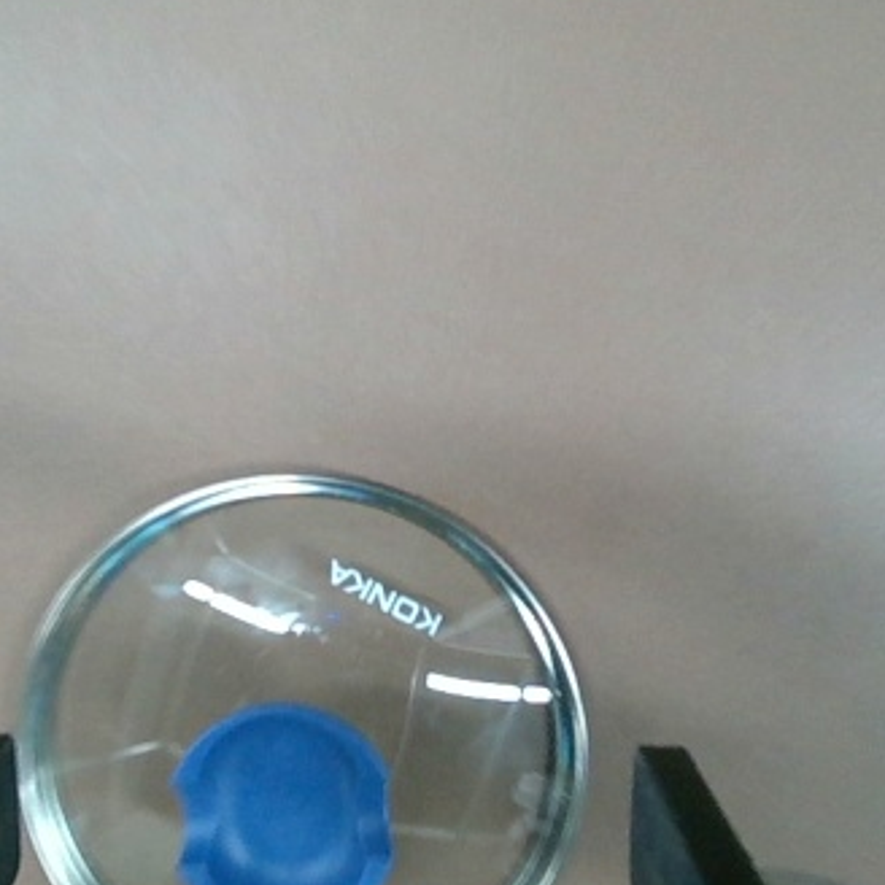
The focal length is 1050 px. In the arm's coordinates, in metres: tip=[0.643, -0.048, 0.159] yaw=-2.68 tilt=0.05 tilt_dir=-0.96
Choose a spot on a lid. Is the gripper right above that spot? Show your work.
Lid: pixel (451, 735)
Spot straight below the gripper: (363, 592)
Error right in the picture ≈ 0.026 m
Error up in the picture ≈ -0.046 m
Picture right, in the arm's axes = (cos(yaw), sin(yaw)) = (cos(-2.68), sin(-2.68)) = (-0.895, -0.445)
Picture up, in the arm's axes = (-sin(yaw), cos(yaw)) = (0.445, -0.895)
Move = error right × picture right + error up × picture up = 0.026 × (-0.895, -0.445) + (-0.046) × (0.445, -0.895) = (-0.044, 0.030) m
Goal = tip + move = (0.643, -0.048) + (-0.044, 0.030) = (0.599, -0.018) m
Distance to move = √((-0.044)² + 0.030²) = 0.053 m
Lined up (within 0.02 m)? 0.053 ≥ 0.02, so no
